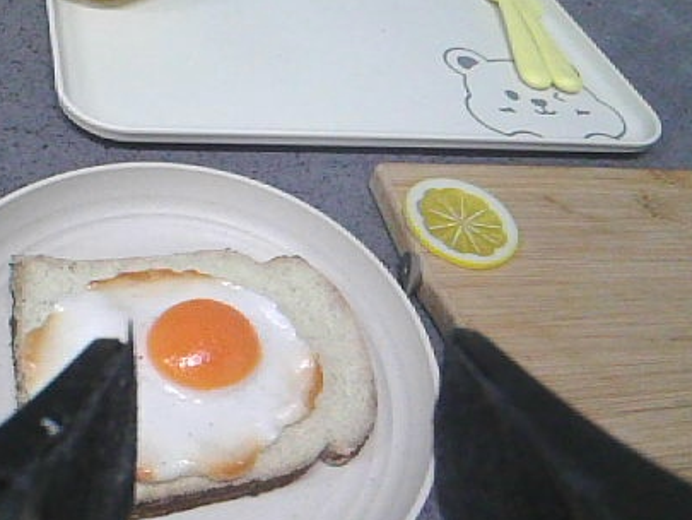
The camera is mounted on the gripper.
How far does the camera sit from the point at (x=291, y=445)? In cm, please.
30.5 cm

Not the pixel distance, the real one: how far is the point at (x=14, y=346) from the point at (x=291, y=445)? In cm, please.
10.5 cm

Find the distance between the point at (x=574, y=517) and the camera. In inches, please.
3.1 in

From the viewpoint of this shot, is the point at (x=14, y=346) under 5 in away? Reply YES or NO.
NO

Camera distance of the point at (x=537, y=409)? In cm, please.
9.2 cm

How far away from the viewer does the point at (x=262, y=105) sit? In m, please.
0.460 m

